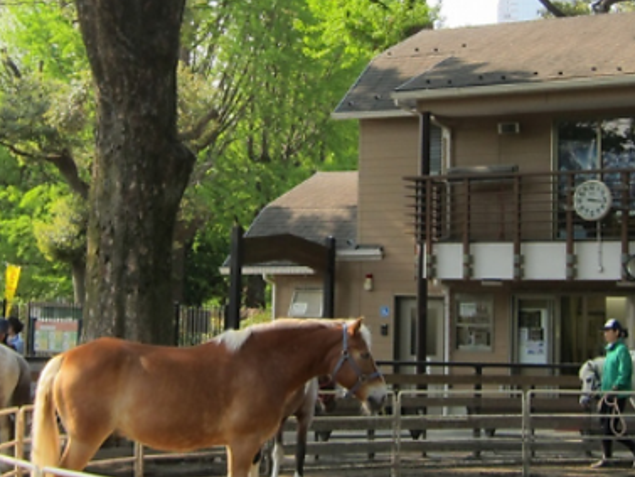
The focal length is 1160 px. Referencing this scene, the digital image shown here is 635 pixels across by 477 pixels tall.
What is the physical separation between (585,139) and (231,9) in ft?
52.4

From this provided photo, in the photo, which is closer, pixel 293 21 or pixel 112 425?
pixel 112 425

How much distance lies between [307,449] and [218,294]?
3104 centimetres

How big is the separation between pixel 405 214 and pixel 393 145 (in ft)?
5.15

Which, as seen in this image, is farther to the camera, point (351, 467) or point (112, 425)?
point (351, 467)

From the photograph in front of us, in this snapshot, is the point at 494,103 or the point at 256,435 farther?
the point at 494,103

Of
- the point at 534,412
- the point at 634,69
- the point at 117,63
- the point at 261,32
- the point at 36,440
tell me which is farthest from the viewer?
the point at 261,32

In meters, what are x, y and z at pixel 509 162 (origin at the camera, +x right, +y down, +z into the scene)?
(3.81, -1.50, 23.29)

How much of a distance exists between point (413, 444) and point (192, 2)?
23355 mm

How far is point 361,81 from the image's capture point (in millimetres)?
26047

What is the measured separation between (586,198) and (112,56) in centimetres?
1054

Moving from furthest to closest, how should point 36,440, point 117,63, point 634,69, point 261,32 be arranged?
point 261,32
point 634,69
point 117,63
point 36,440

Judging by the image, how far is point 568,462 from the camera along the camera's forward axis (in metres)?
15.6

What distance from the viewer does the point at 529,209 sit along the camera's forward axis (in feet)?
74.5

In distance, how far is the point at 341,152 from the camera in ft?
128

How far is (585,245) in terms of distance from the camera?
2101cm

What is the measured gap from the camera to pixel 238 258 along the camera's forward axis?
1719 cm

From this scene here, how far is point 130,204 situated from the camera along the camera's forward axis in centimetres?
1339

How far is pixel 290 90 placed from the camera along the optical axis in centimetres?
3648

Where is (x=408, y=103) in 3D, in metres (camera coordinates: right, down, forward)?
(1.81, -2.69, 23.36)

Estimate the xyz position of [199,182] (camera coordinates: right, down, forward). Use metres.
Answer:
(-3.67, -1.73, 36.14)

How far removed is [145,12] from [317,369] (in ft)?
18.8

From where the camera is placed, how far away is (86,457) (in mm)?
9078
